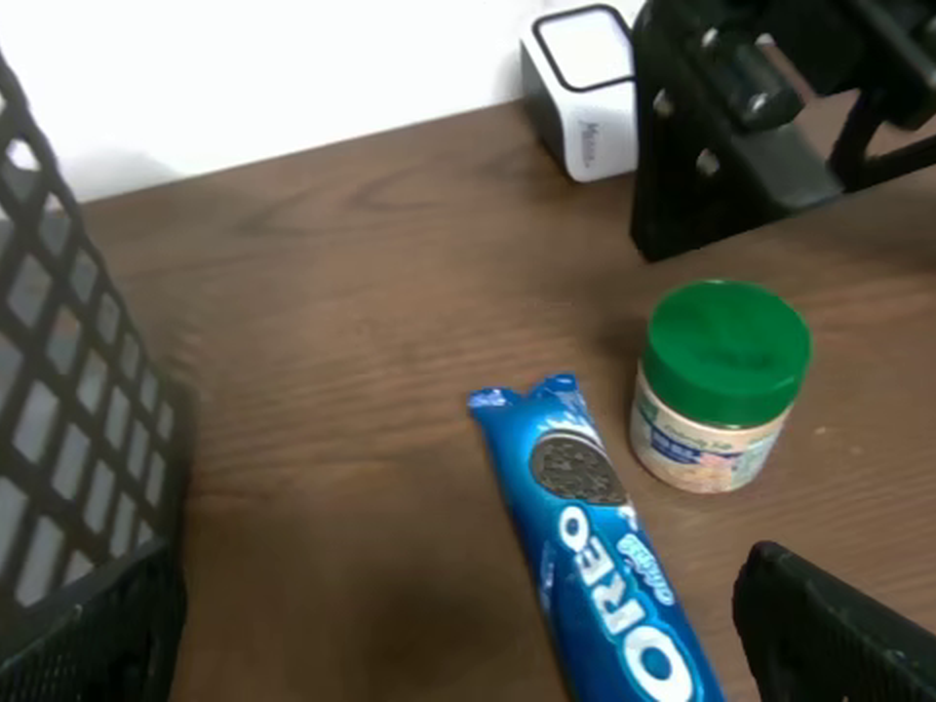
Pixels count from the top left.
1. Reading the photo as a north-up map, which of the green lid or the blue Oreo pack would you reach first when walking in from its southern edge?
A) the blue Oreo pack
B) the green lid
A)
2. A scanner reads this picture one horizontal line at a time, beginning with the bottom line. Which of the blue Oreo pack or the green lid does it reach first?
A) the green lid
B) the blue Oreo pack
B)
